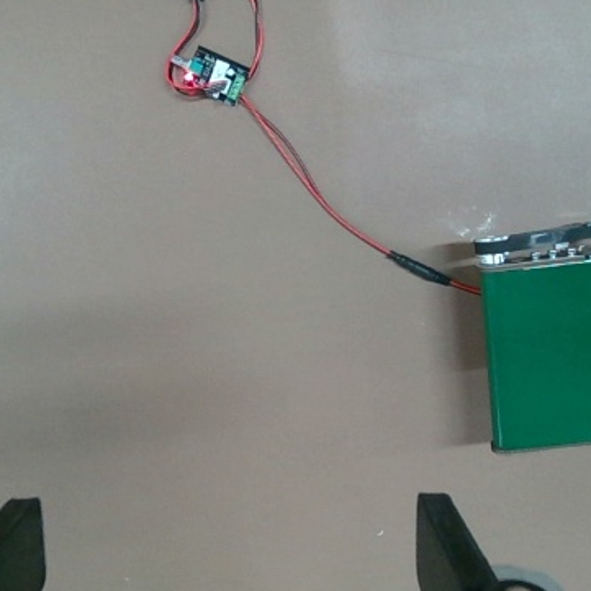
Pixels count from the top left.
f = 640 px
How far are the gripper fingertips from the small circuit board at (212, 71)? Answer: ~17 in.
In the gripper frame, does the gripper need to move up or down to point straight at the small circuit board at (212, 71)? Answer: Up.
